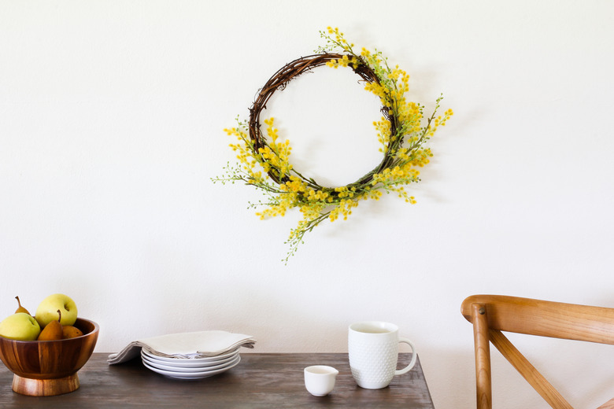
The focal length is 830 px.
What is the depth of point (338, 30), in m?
1.577
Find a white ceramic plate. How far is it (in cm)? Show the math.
Position in the image: (185, 362)
Edge pixels: (141, 357), (234, 358)
Size in pixels = sqrt((234 - 141)^2 + (358 - 357)^2) = 93 px
True size ≈ 15.8 cm
Depth = focal length * true size / size in pixels = 830 * 15.8 / 93 = 141.0 cm
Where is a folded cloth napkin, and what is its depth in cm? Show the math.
Position in the image: (184, 344)
Edge pixels: (109, 355), (255, 340)
Size in pixels = sqrt((255 - 109)^2 + (355 - 340)^2) = 147 px
True size ≈ 25.8 cm
Depth = focal length * true size / size in pixels = 830 * 25.8 / 147 = 145.7 cm
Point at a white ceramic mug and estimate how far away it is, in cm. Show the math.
Position in the image: (375, 353)
Edge pixels: (371, 321), (380, 388)
Size in pixels = sqrt((380 - 371)^2 + (388 - 321)^2) = 68 px
True size ≈ 11.2 cm
Depth = focal length * true size / size in pixels = 830 * 11.2 / 68 = 136.7 cm
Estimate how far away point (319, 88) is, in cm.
158.4
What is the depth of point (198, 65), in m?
1.594
